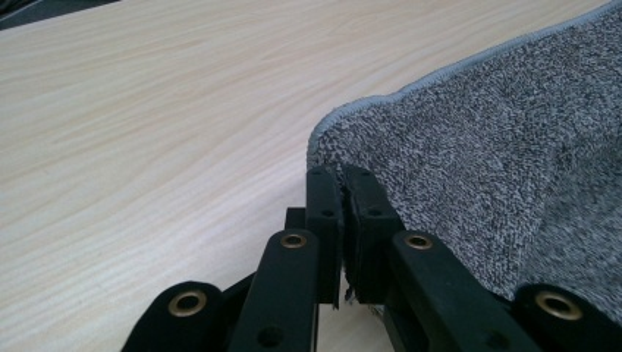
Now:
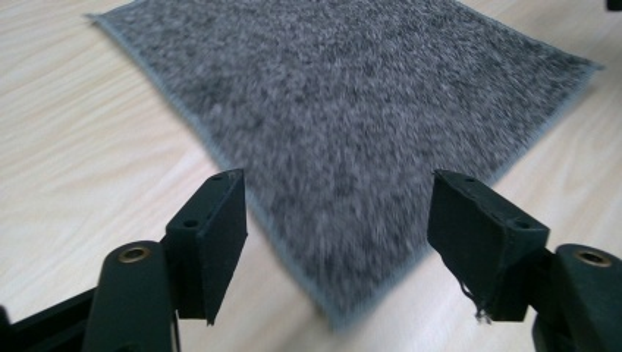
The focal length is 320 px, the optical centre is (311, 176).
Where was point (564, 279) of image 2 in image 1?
on the gripper
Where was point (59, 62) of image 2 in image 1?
[181, 166]
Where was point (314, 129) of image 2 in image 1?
hidden
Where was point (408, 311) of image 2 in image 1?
out of view
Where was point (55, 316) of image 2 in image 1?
on the gripper
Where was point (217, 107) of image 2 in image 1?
hidden
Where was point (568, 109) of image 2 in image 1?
out of view
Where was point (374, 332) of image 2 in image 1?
out of view
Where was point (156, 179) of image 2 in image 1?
hidden
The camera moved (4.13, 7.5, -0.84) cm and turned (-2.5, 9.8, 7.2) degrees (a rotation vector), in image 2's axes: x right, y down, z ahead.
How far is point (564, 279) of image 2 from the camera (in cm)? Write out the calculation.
In image 1: it moves with the camera, so can't triangulate
Depth ≈ 5.8 cm
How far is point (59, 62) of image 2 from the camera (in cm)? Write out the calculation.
In image 1: (181, 166)
Lens distortion: small
Without the rotation = (181, 166) rotated by (2.5, -9.8, -7.2) degrees = (110, 172)
Disparity in y = 172 - 62 = 110 px
Pixels from centre = 172 - 176 = -4 px
Depth = (focal length × move down - pixels from centre × move ahead) / disparity = (320 × 7.5 - (-4) × (-0.84)) / 110 = (2400 - 3.36) / 110 = 2396.64 / 110 = 21.8 cm
